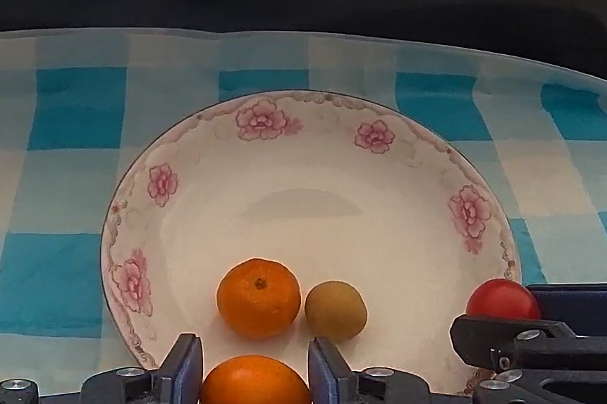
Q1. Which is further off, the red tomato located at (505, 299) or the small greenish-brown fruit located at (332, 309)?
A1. The small greenish-brown fruit is further away.

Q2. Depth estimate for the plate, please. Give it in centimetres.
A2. Roughly 27 cm.

